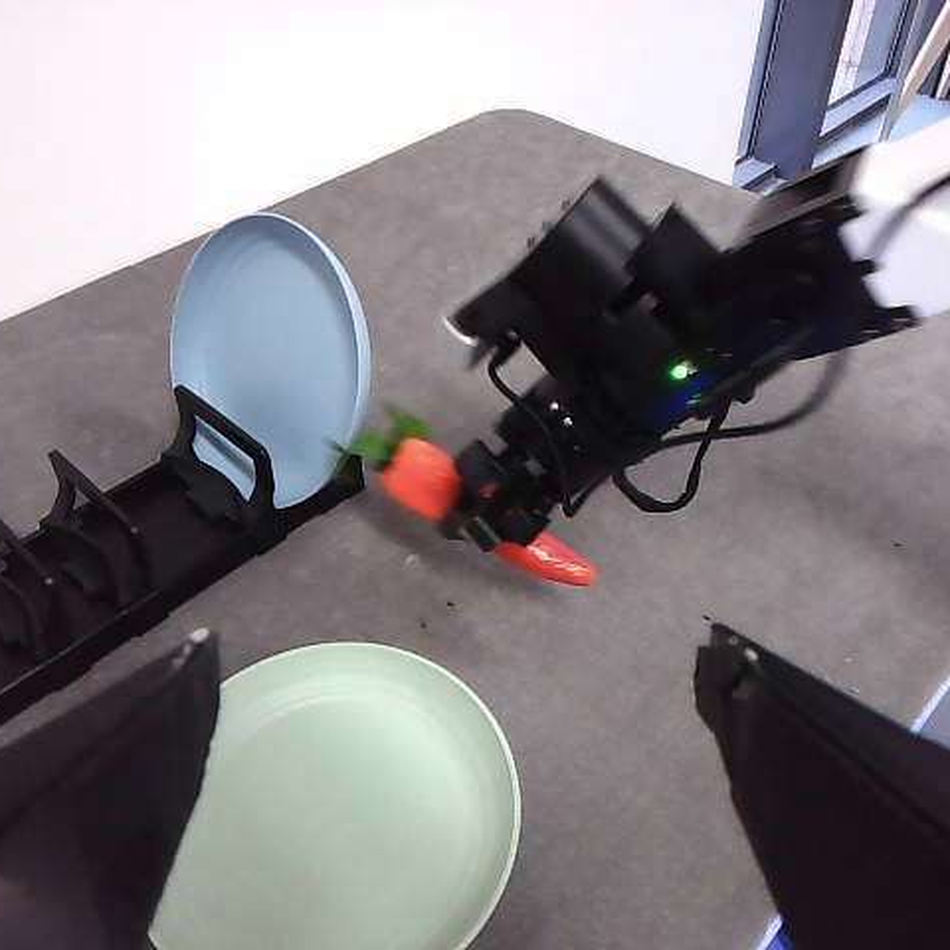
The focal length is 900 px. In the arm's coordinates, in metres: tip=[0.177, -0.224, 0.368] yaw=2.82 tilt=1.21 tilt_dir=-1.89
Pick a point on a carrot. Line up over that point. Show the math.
Carrot: pixel (430, 481)
Going straight down, the gripper lands: below the picture
Gap right in the picture ≈ -0.022 m
Gap up in the picture ≈ 0.318 m
Picture right, in the arm's axes = (cos(yaw), sin(yaw)) = (cos(2.82), sin(2.82)) = (-0.949, 0.316)
Picture up, in the arm's axes = (-sin(yaw), cos(yaw)) = (-0.316, -0.949)
Move = gap right * picture right + gap up * picture up = -0.022 * (-0.949, 0.316) + 0.318 * (-0.316, -0.949) = (-0.080, -0.309) m
Goal = tip + move = (0.177, -0.224) + (-0.080, -0.309) = (0.097, -0.533) m
Length of the move = sqrt((-0.080)^2 + (-0.309)^2) = 0.319 m
Already lined up (within 0.02 m)? 0.319 >= 0.02, so no
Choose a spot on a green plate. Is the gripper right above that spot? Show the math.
Green plate: pixel (351, 794)
Going straight down, the gripper lands: below the picture
Gap right in the picture ≈ -0.064 m
Gap up in the picture ≈ 0.176 m
Picture right, in the arm's axes = (cos(yaw), sin(yaw)) = (cos(2.82), sin(2.82)) = (-0.949, 0.316)
Picture up, in the arm's axes = (-sin(yaw), cos(yaw)) = (-0.316, -0.949)
Move = gap right * picture right + gap up * picture up = -0.064 * (-0.949, 0.316) + 0.176 * (-0.316, -0.949) = (0.005, -0.187) m
Goal = tip + move = (0.177, -0.224) + (0.005, -0.187) = (0.182, -0.411) m
Length of the move = sqrt(0.005^2 + (-0.187)^2) = 0.187 m
Lined up (within 0.02 m)? 0.187 >= 0.02, so no
